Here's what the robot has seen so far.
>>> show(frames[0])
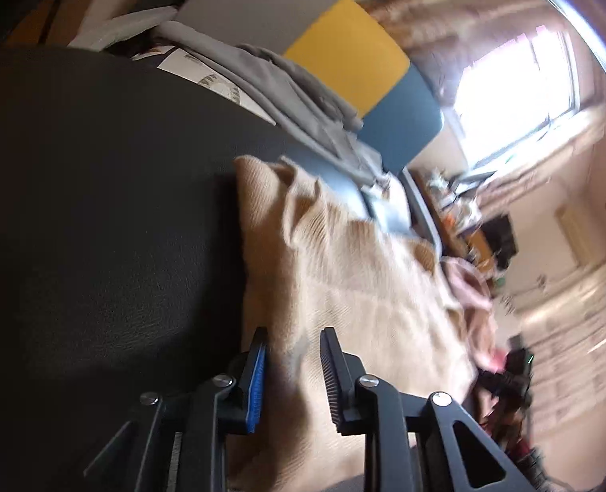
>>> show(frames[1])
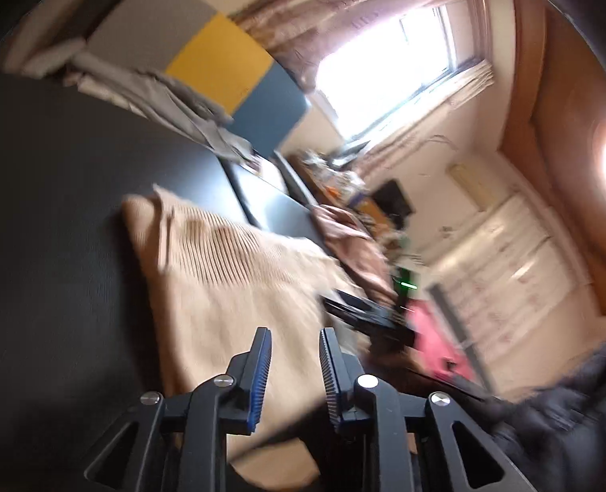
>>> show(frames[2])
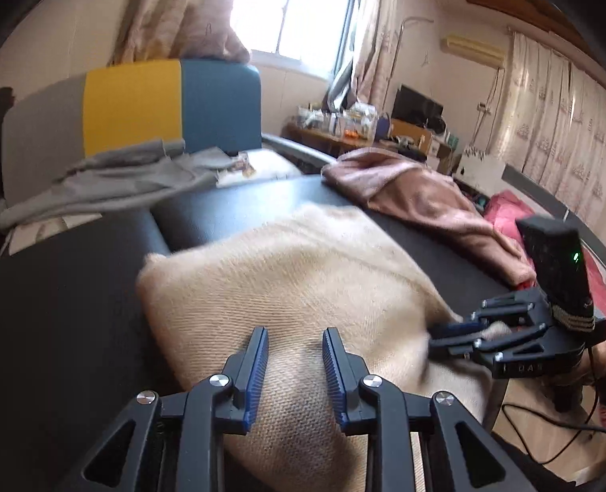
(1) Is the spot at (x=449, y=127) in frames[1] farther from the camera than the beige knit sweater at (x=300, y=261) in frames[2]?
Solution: Yes
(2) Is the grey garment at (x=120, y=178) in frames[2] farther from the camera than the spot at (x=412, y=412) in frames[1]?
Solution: Yes
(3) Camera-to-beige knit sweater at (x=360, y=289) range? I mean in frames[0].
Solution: 19.6 centimeters
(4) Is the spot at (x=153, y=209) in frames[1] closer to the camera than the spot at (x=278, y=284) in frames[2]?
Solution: No
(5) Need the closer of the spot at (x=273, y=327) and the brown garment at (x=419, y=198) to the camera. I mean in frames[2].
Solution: The spot at (x=273, y=327)
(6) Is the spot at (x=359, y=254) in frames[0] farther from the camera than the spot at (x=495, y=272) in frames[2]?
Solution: No
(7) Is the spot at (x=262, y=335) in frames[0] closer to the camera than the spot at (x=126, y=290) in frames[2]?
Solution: Yes
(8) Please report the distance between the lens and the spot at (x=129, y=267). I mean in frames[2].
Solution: 23.7 centimeters
